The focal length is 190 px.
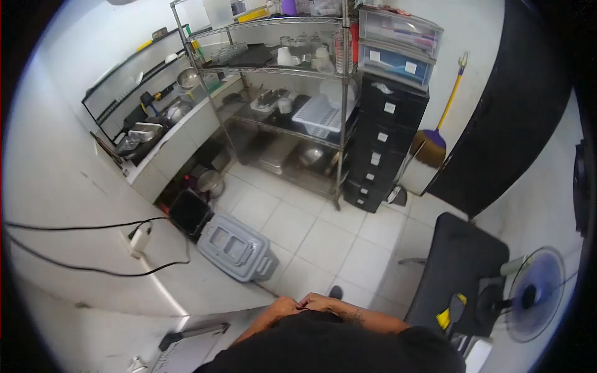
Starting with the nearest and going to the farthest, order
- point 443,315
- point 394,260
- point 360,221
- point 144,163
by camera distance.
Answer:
point 443,315 → point 144,163 → point 394,260 → point 360,221

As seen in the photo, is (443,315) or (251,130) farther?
(251,130)

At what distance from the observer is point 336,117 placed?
1.214 m

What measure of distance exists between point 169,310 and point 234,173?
5.801 feet

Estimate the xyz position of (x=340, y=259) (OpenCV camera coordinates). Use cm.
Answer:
(36.7, 58.5, 149.3)

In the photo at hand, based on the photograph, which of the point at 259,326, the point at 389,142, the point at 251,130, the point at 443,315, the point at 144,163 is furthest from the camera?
the point at 251,130

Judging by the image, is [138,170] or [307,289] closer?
[138,170]

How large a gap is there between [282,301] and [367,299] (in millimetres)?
1084

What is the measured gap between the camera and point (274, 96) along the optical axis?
56.51 inches

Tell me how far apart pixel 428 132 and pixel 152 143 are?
2.104 meters

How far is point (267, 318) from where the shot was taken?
45.5 centimetres

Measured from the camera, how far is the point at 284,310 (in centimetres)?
49.4

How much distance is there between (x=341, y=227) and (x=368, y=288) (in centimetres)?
57.9

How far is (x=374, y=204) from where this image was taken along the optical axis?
1503 mm

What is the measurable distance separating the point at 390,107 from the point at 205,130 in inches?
58.01

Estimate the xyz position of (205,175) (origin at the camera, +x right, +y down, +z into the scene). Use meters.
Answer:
(-0.958, -0.145, 1.861)

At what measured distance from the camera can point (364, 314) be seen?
0.428m

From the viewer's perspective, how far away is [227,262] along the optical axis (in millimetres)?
1016

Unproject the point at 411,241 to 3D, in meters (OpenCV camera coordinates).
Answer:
(0.943, 0.436, 1.330)

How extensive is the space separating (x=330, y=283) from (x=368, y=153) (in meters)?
1.054

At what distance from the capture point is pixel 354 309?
464 millimetres

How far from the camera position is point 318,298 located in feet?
1.819
